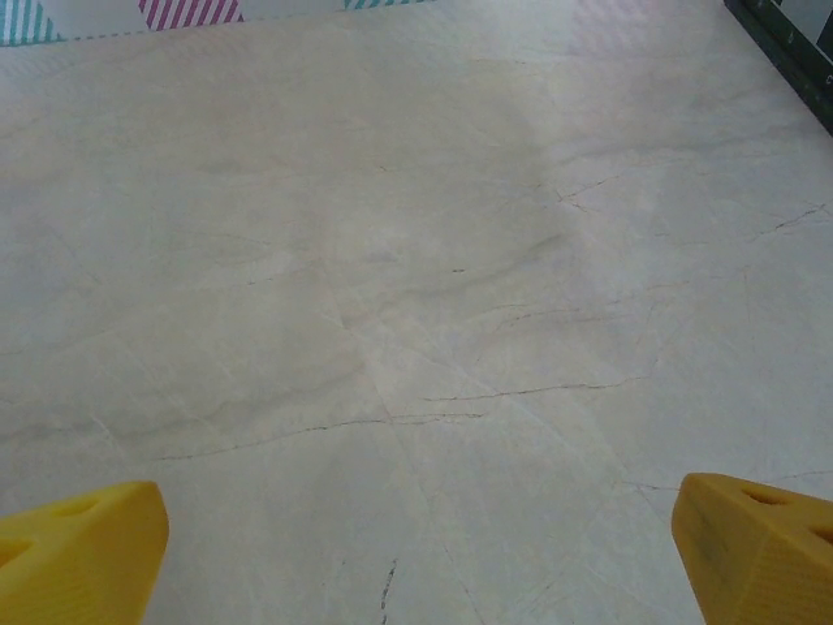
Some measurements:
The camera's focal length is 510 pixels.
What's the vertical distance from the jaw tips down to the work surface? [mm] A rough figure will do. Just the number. 60
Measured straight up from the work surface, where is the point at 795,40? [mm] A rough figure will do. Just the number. 16
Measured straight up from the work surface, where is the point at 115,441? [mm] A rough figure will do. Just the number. 0
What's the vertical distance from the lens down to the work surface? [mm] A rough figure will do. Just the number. 154
